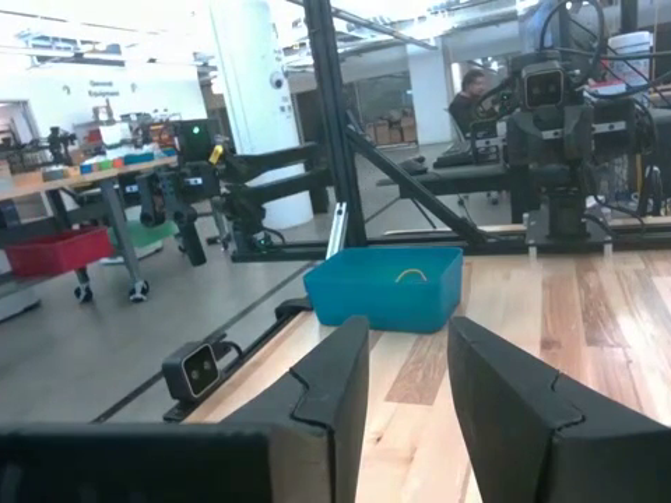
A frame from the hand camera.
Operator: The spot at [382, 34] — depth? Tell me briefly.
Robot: 4.11 meters, roughly.
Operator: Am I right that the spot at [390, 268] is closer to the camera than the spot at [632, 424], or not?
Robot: No.
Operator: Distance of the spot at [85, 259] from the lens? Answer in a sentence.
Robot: It's 3.21 meters away.
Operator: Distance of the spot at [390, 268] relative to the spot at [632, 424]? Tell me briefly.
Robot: Close to 0.58 meters.
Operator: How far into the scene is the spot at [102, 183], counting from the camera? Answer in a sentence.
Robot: That's 3.36 meters.
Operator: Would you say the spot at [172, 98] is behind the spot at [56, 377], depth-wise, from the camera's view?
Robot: Yes.
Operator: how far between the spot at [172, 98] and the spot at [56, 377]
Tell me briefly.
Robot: Looks like 3.24 meters.
